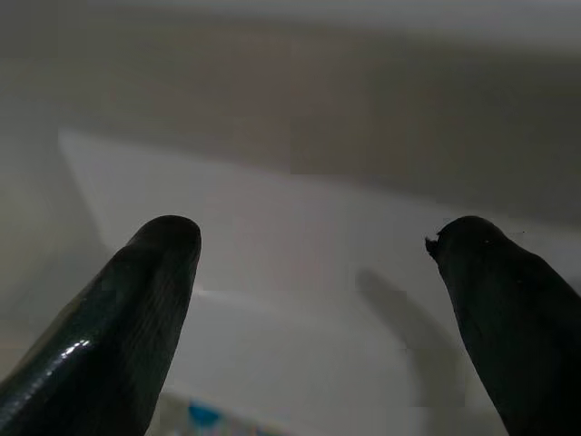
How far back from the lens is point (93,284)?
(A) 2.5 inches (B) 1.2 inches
(A)
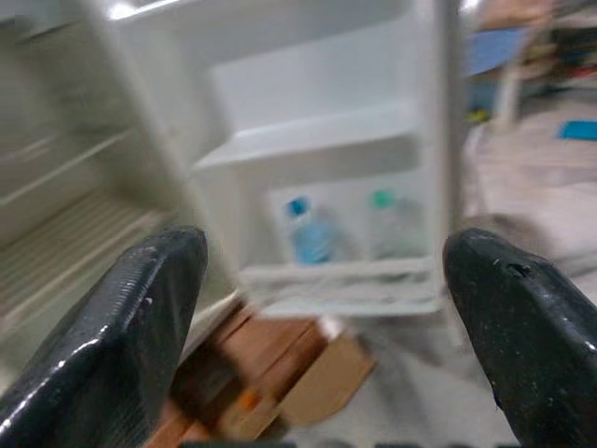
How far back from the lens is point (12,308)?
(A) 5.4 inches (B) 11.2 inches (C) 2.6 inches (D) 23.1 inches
(D)
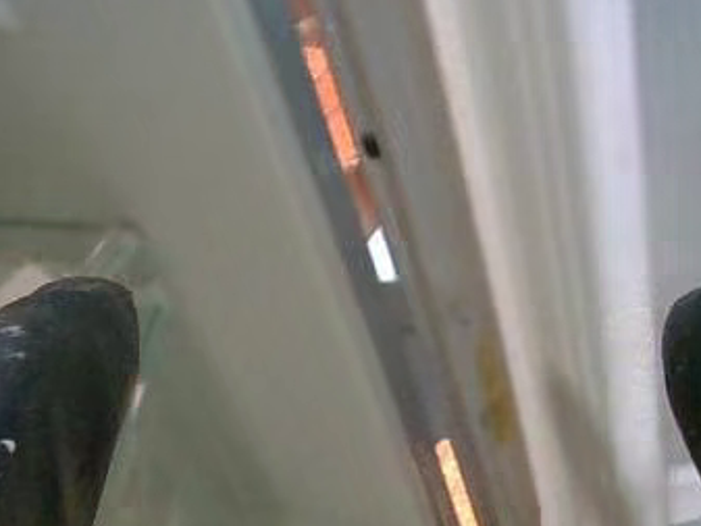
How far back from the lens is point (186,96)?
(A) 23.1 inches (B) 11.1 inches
(B)
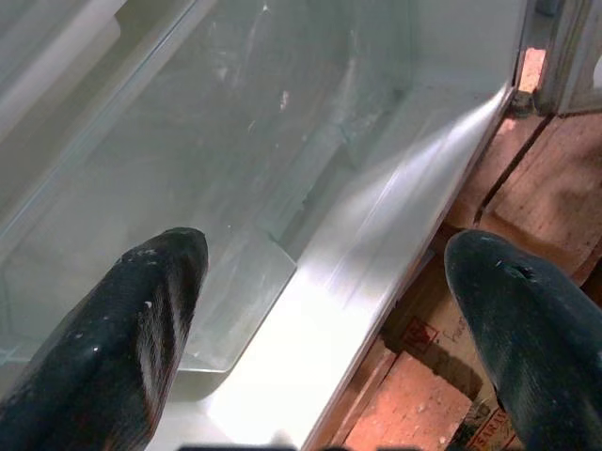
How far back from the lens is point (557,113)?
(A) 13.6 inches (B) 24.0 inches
(A)
